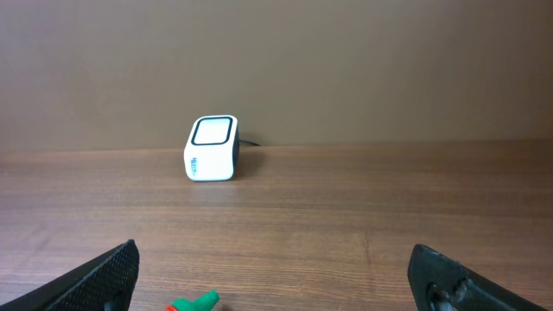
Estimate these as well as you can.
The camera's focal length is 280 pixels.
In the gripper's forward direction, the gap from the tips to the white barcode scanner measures 38.6 centimeters.
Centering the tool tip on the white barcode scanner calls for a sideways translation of 11.3 centimeters left.
